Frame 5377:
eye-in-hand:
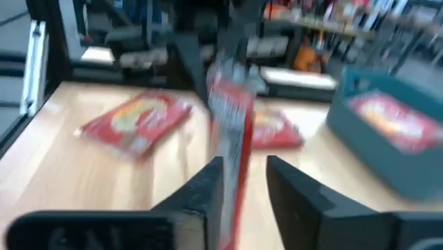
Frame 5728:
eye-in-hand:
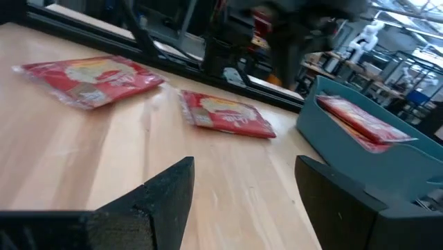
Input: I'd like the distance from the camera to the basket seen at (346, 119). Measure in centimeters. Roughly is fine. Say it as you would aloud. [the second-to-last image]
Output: forty-four centimetres
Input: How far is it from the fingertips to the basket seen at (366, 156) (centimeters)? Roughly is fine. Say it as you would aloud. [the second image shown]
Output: thirty-two centimetres
